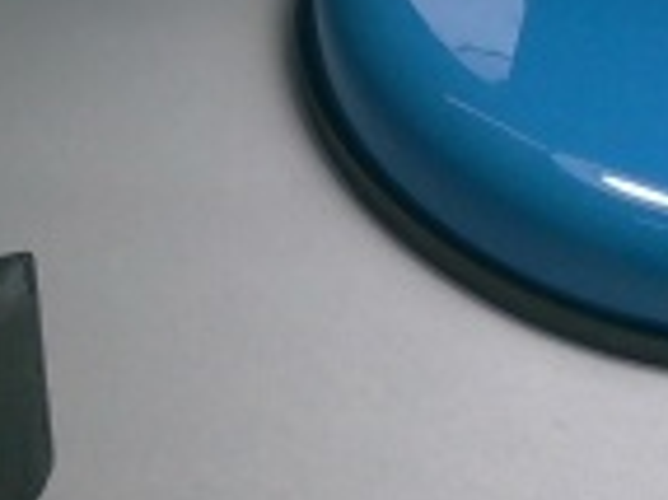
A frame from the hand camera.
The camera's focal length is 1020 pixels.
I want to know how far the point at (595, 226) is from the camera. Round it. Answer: Somewhere near 15 cm.
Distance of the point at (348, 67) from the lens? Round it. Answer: 17 cm.
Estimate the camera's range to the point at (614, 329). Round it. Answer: 15 cm or so.
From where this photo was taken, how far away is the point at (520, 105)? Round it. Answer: The depth is 15 cm.
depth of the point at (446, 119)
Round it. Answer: Its depth is about 16 cm.
